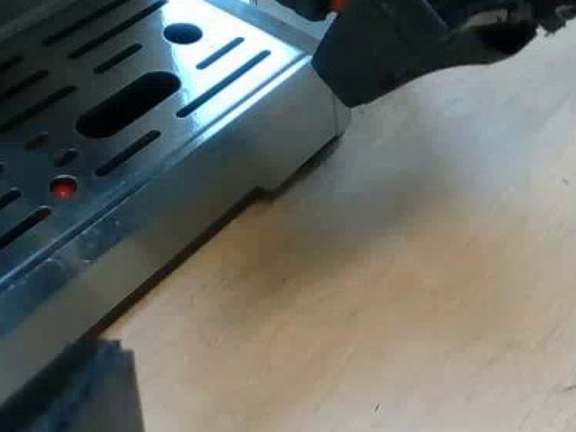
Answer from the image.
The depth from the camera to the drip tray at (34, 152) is 38.9 cm.
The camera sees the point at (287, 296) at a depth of 41.9 cm.
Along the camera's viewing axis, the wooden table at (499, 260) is 44.4 cm out.
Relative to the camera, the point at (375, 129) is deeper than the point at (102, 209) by 13.8 cm.
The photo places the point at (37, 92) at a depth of 41.5 cm.
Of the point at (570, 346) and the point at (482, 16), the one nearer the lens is the point at (482, 16).
